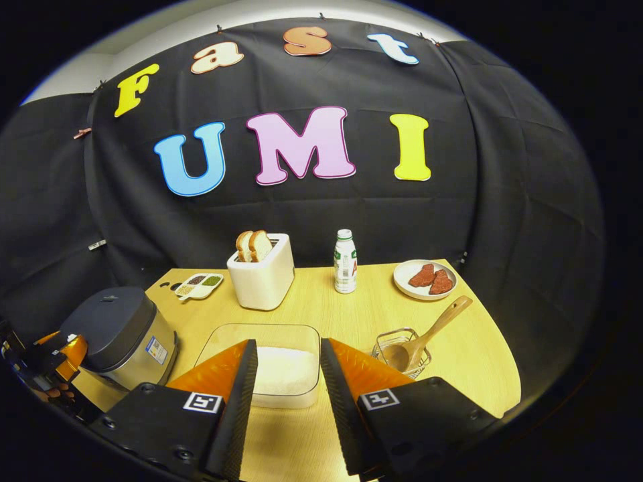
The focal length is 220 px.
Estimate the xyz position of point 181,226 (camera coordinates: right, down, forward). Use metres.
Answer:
(-0.569, -0.073, 0.754)

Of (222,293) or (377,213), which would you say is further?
(377,213)

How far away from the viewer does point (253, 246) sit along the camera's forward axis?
0.51m

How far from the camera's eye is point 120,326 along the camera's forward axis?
208mm

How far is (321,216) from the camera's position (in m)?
0.81

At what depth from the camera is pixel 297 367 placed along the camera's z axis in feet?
1.15

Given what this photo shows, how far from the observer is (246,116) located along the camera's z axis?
63.3cm

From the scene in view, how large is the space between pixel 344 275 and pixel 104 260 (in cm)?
108.4

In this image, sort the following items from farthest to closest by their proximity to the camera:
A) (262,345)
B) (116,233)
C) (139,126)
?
(116,233)
(139,126)
(262,345)

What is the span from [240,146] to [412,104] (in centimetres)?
72.3

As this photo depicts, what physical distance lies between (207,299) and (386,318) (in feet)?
1.72

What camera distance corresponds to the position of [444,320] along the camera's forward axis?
0.29 m

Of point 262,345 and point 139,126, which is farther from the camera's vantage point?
point 139,126

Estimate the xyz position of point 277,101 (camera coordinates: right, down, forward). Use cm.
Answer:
(-13.2, -58.3, 62.5)

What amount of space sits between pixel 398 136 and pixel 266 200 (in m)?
0.59

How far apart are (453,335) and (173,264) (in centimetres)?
106.3

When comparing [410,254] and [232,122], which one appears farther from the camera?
[410,254]

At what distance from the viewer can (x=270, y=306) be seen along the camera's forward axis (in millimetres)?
544

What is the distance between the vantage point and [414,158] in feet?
2.44

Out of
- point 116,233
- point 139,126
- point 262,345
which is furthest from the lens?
point 116,233

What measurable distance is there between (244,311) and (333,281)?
298 mm

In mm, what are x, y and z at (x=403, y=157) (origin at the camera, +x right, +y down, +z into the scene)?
(331, -363, 743)

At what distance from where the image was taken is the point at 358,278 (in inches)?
27.22
